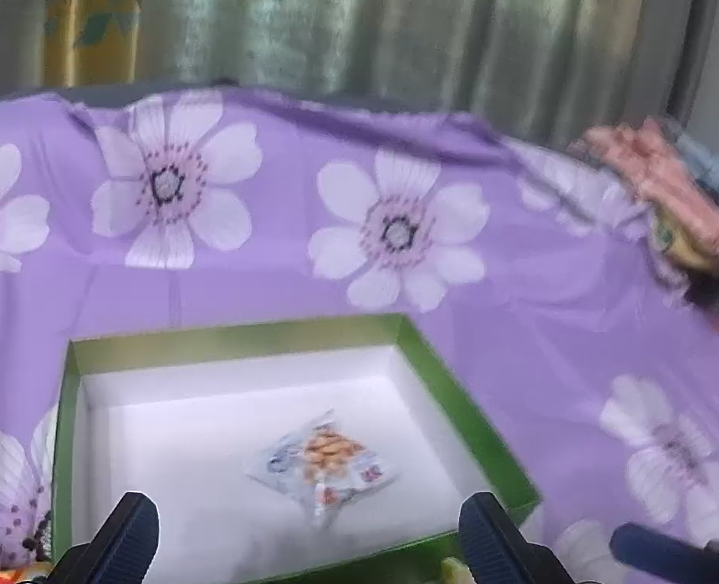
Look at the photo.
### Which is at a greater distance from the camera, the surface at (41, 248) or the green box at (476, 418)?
the surface at (41, 248)

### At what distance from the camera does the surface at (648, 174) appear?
around 68.1 cm

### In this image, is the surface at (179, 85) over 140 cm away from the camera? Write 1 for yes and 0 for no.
0

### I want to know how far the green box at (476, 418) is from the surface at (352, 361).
around 13.2 cm

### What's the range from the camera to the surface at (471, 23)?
around 94.9 cm

